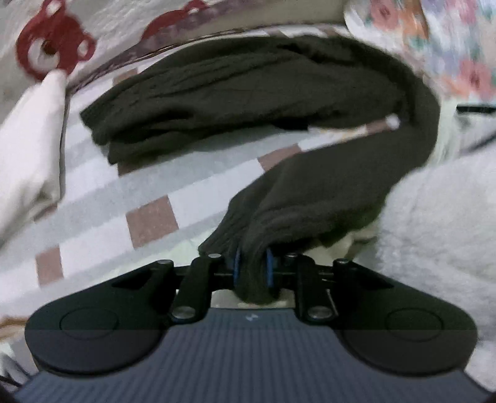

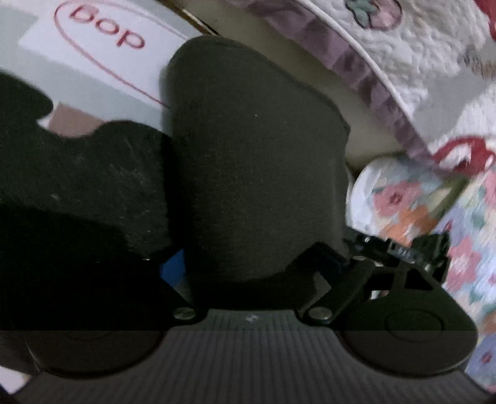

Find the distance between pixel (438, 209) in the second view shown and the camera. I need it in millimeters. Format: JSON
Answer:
{"value_mm": 532}
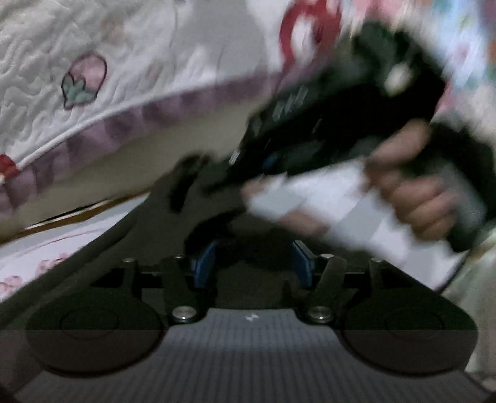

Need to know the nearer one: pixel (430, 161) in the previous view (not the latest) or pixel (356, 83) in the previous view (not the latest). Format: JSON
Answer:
{"value": "pixel (356, 83) in the previous view (not the latest)"}
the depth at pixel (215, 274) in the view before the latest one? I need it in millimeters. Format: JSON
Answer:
{"value_mm": 122}
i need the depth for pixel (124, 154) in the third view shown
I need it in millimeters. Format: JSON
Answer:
{"value_mm": 322}
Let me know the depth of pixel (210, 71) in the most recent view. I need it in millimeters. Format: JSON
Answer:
{"value_mm": 306}
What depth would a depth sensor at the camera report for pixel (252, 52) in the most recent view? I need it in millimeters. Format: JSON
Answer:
{"value_mm": 318}
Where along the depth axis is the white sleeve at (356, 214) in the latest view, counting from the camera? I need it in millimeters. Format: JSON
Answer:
{"value_mm": 383}
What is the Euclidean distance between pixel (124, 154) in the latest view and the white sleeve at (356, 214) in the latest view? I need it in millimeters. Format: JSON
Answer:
{"value_mm": 398}
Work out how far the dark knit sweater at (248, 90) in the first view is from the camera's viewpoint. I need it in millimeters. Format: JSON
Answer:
{"value_mm": 369}
